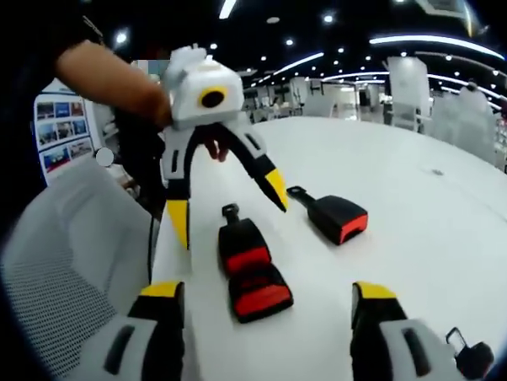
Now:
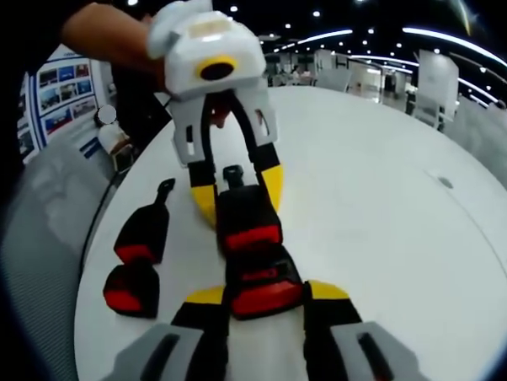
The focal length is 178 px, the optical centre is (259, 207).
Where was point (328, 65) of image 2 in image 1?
[304, 92]
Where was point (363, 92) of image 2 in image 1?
[340, 112]
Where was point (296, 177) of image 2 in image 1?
[340, 189]
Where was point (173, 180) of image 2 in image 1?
[235, 204]
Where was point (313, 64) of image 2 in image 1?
[290, 93]
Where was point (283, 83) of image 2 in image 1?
[264, 117]
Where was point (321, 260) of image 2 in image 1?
[386, 231]
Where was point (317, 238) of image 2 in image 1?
[377, 221]
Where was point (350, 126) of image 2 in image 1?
[354, 147]
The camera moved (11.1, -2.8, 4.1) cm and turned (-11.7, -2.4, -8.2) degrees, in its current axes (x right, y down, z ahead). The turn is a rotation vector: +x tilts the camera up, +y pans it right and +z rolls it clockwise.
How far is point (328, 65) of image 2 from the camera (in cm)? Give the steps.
In image 1: (304, 92)
Lens distortion: too large to triangulate
Estimated depth ≈ 398.2 cm
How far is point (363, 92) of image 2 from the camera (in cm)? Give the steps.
In image 1: (340, 112)
Lens distortion: too large to triangulate
Estimated depth ≈ 388.3 cm
